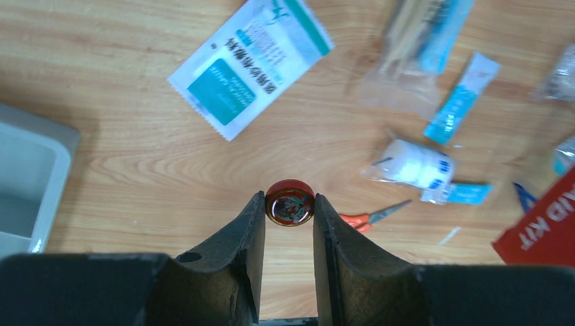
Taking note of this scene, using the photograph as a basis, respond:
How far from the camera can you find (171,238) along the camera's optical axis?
244mm

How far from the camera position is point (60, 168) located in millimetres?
169

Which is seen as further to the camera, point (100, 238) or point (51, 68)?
point (100, 238)

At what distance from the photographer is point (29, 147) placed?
0.191m

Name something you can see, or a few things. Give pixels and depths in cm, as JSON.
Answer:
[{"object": "bandage roll", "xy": [412, 165], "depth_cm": 22.5}, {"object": "small round red tin", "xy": [290, 202], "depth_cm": 14.3}]

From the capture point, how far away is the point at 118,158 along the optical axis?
0.208 m

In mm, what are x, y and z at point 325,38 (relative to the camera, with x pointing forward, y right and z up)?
(202, 23, 88)

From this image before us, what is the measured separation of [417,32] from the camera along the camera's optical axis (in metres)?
0.209

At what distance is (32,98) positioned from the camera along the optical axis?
7.15 inches

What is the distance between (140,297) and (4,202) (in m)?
0.243

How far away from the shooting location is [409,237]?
30.0cm

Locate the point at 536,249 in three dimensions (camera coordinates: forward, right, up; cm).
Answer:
(21.3, 17.9, -6.1)

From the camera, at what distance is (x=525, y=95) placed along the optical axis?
10.08 inches

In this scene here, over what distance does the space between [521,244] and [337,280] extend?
22.9cm

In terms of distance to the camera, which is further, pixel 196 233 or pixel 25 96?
pixel 196 233

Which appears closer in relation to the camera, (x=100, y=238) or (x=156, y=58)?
(x=156, y=58)

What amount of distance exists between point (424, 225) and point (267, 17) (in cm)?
24.2

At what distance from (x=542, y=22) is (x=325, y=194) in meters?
0.221
